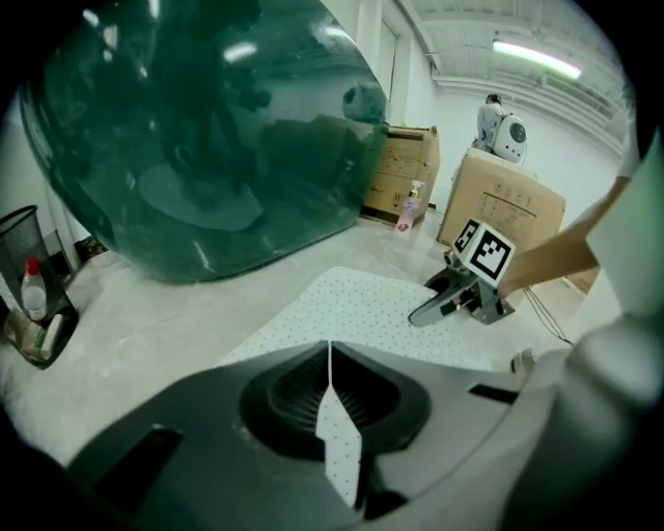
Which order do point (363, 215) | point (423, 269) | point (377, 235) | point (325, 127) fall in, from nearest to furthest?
1. point (325, 127)
2. point (423, 269)
3. point (377, 235)
4. point (363, 215)

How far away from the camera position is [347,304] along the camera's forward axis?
26.7cm

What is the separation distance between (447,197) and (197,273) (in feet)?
9.889

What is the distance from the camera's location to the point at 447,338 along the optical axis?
8.30 inches

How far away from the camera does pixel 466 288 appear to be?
18.3cm

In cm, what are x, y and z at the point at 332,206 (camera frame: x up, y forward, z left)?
(17.8, 45.3, -0.7)

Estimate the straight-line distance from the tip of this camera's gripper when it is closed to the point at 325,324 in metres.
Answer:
0.129

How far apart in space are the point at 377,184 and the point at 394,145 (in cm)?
22.0

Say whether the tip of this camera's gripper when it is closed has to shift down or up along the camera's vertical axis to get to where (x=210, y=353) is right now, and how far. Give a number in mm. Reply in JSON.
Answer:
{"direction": "down", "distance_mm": 68}

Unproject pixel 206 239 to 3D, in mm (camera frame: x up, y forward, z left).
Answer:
(42, 207, 192)

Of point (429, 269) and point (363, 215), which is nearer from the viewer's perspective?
point (429, 269)

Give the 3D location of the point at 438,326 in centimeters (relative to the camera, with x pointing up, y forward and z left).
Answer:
(-10.4, 23.0, -18.7)

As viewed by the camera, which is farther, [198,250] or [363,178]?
[363,178]

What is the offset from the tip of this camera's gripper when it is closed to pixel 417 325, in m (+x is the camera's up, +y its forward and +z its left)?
(-0.044, 0.118, -0.135)

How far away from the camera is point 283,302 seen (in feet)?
0.902

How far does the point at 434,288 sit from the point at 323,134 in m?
0.384

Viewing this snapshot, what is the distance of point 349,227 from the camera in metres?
0.698

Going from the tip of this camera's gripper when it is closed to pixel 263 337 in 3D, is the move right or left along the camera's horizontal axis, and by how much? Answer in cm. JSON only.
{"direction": "left", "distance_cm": 10.3}

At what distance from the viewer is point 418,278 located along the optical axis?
39.6 cm

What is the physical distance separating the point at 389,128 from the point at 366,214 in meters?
0.489

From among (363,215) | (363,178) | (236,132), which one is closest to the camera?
(236,132)

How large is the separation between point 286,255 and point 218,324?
0.243 meters

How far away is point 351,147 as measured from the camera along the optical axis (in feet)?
1.221

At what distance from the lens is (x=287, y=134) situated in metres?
0.208

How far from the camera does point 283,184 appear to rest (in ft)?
0.871

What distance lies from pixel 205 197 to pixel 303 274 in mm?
242

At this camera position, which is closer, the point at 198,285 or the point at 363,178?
the point at 198,285
